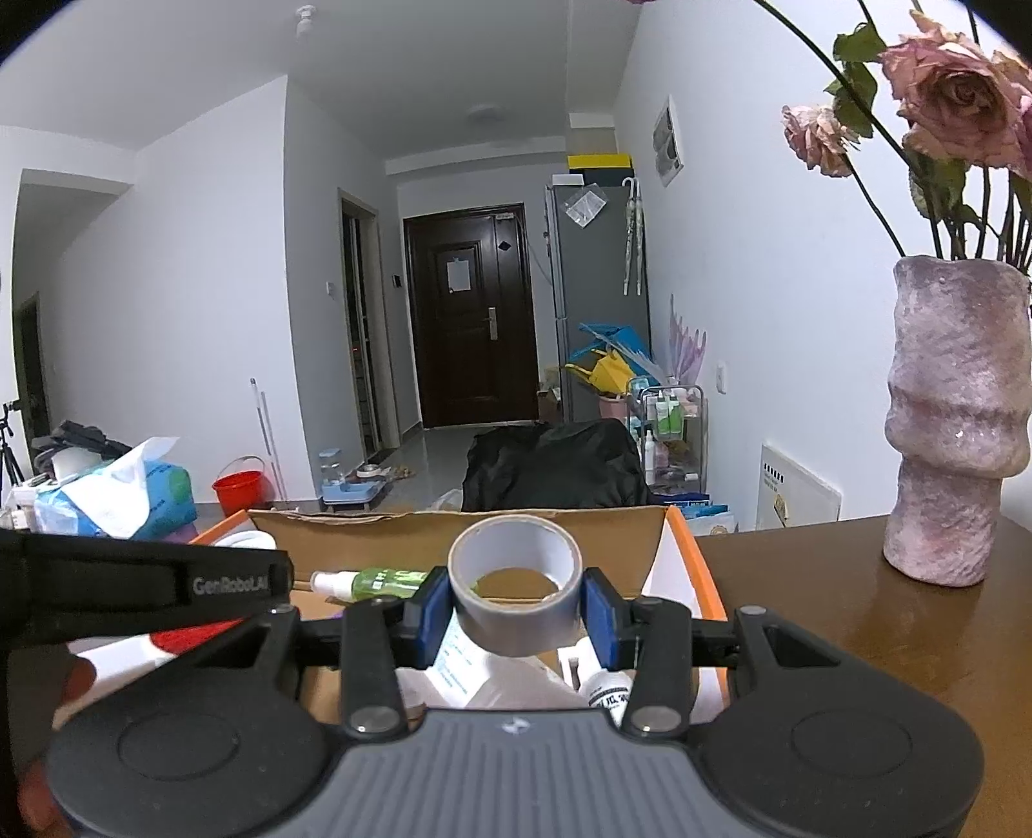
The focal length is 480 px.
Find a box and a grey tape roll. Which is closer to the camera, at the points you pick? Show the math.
Box: pixel (646, 551), depth ≈ 30.5 cm
Grey tape roll: pixel (532, 542), depth ≈ 15.1 cm
Comparison: 15.1 < 30.5
Closer to the camera: grey tape roll
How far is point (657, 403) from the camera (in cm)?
167.6
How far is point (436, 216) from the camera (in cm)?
413.2
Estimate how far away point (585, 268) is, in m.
2.64
